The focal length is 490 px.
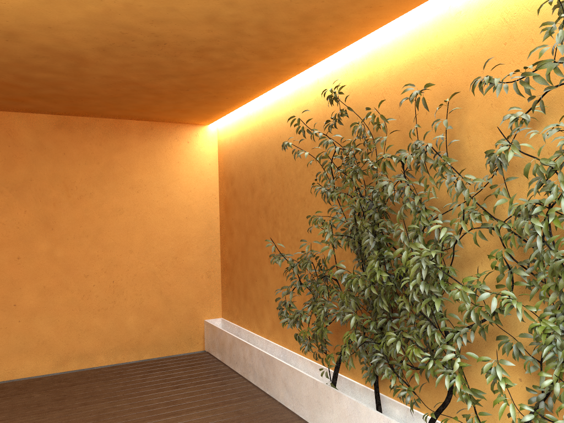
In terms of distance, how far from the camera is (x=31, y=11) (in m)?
2.96

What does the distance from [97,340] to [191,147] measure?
8.77 feet

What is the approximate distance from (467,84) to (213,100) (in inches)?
119

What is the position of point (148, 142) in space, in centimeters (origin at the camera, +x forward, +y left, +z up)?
(621, 170, 87)

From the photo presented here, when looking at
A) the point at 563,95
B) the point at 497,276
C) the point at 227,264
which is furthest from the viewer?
the point at 227,264

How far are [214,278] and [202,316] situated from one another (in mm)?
519

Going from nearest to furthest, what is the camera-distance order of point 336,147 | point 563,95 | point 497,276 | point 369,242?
point 563,95 < point 497,276 < point 369,242 < point 336,147

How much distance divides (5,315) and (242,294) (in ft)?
8.68

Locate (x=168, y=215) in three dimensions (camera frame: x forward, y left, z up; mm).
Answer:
(6302, 1460, -53)

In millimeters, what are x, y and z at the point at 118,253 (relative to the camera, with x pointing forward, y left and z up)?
(6004, 2007, -518)

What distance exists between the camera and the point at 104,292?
592 cm

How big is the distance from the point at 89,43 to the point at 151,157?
2.78 metres

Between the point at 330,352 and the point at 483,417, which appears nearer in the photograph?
the point at 483,417

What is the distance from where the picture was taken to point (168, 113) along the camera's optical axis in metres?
5.82

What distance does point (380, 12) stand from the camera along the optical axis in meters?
3.11

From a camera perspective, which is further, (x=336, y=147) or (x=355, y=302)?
(x=336, y=147)

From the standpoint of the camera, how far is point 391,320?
3250 mm

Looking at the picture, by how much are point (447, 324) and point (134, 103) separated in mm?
3919

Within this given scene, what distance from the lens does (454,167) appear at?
2.95m

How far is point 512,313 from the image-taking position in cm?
261

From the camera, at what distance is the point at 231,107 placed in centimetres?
556

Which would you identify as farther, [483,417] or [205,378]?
[205,378]

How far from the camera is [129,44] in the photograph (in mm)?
3535
